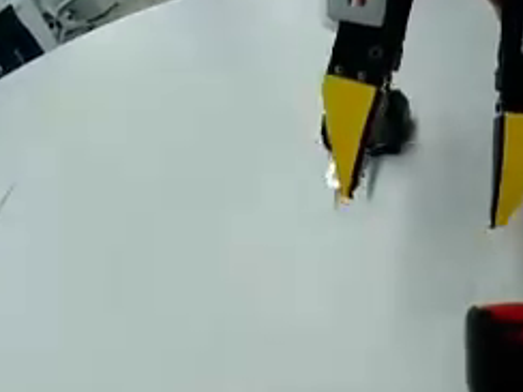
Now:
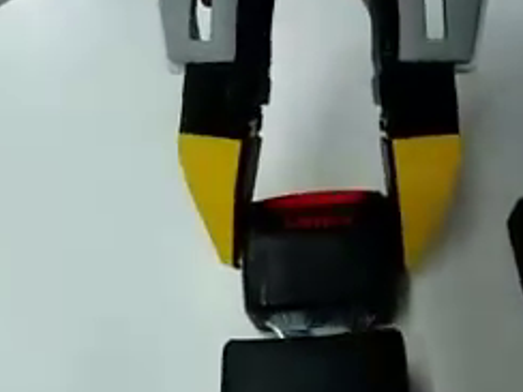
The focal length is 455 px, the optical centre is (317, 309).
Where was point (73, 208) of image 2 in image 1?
[134, 257]
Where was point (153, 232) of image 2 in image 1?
[192, 290]
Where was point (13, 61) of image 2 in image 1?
[97, 97]
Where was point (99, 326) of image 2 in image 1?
[142, 360]
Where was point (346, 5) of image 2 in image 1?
hidden
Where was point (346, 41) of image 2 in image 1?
hidden
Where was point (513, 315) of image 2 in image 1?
out of view
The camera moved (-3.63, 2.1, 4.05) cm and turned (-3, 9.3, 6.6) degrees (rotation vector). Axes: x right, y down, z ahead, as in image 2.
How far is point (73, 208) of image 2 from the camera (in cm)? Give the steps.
Same point in image 1: (134, 257)
Lens distortion: too large to triangulate
Estimated depth ≈ 20.2 cm
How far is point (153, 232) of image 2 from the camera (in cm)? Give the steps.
Same point in image 1: (192, 290)
Lens distortion: too large to triangulate
Estimated depth ≈ 18.7 cm
